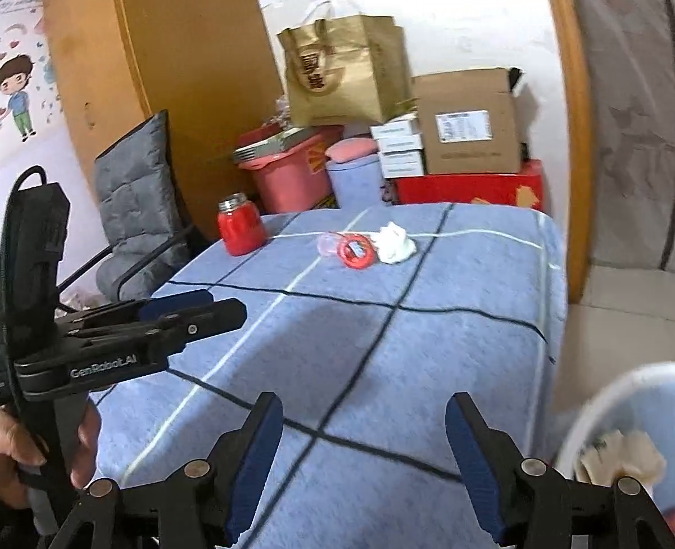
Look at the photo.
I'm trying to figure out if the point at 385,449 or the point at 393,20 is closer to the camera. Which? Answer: the point at 385,449
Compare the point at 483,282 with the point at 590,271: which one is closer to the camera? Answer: the point at 483,282
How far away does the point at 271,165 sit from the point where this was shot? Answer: ~38.4in
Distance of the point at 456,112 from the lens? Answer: ~29.6in
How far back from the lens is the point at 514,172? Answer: ~30.0in
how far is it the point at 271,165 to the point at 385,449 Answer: ~35.8in
